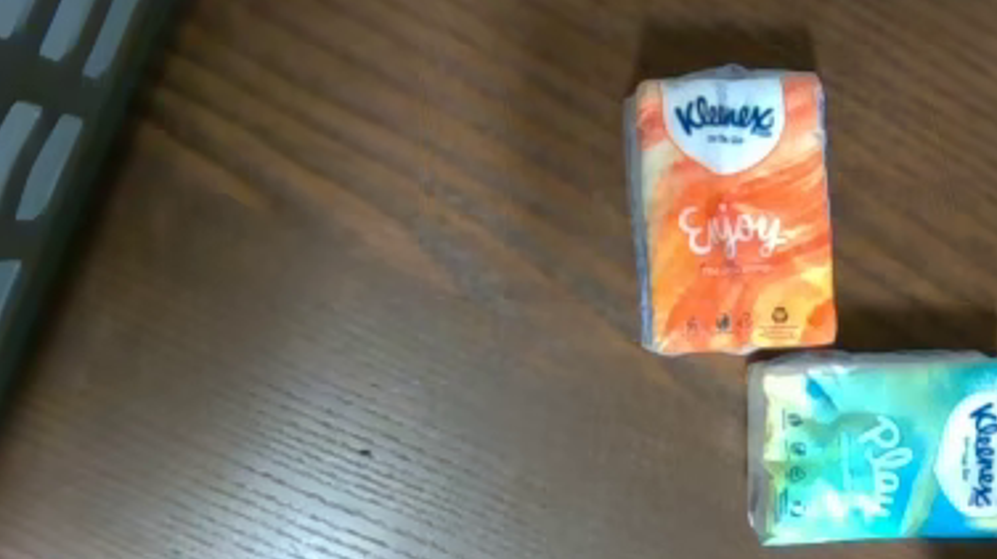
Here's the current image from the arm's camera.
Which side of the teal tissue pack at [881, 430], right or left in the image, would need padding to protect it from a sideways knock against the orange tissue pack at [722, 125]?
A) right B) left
B
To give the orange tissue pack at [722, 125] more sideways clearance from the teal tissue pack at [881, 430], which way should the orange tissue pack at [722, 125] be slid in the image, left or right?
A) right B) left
B
